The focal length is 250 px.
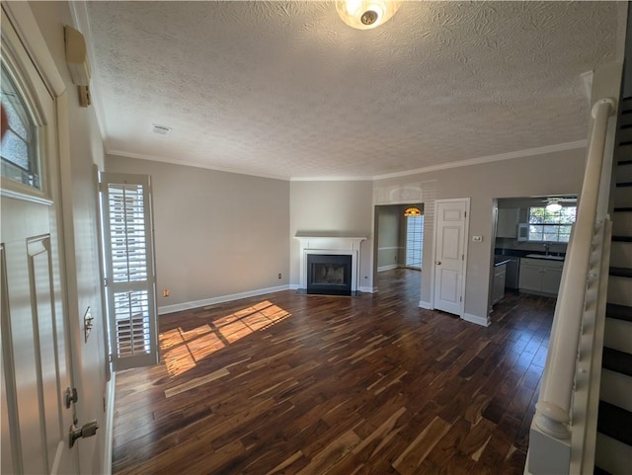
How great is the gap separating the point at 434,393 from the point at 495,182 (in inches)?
126

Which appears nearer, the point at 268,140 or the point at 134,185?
the point at 134,185

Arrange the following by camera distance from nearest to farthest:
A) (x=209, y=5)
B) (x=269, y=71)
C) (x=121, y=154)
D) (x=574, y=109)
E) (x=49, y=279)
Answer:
(x=49, y=279) → (x=209, y=5) → (x=269, y=71) → (x=574, y=109) → (x=121, y=154)

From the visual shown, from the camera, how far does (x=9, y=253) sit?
0.54 metres

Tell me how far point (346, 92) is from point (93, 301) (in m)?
2.36

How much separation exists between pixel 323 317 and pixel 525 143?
3824 mm

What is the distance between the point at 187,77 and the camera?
1.82 meters

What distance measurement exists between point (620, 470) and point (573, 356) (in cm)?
89

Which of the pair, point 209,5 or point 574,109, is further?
point 574,109

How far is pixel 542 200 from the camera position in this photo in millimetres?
5750

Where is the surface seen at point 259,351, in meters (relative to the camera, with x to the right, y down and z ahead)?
(-0.72, 1.45, 3.16)

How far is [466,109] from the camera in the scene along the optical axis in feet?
7.48

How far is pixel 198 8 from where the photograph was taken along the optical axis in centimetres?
125

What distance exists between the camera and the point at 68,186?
3.38 feet

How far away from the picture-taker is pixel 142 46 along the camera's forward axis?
1526mm

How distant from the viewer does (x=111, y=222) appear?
7.45 feet

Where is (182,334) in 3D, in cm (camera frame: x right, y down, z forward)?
(-195, 141, 360)

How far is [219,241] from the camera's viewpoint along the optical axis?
484cm

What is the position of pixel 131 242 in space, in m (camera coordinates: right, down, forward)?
(-1.77, 0.05, 2.38)

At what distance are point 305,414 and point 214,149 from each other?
345cm

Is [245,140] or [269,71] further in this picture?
[245,140]

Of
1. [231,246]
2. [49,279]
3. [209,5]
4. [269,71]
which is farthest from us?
[231,246]

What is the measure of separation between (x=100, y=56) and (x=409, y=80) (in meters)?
2.11
